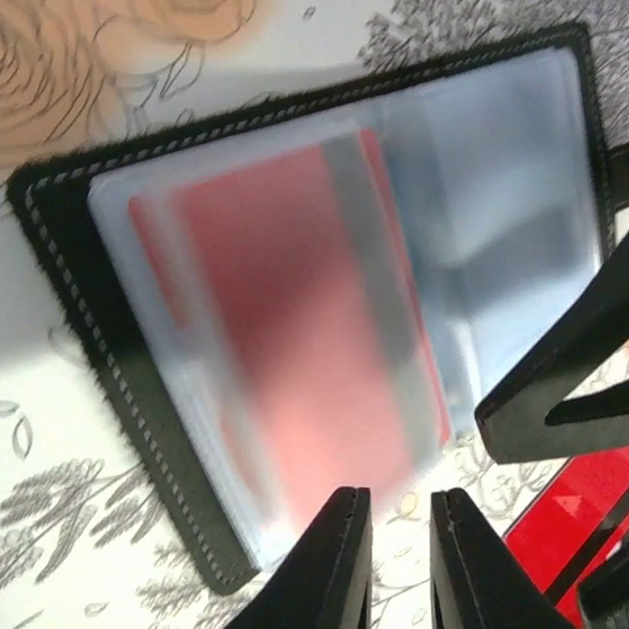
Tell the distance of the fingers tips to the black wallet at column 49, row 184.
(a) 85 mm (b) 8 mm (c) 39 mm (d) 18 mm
(a)
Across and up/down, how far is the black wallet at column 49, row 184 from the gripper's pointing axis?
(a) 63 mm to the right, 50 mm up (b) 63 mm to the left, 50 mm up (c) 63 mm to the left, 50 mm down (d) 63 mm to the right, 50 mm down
(b)
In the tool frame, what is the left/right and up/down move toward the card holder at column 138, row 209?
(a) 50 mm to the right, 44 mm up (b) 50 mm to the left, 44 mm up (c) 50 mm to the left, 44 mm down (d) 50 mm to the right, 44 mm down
(b)
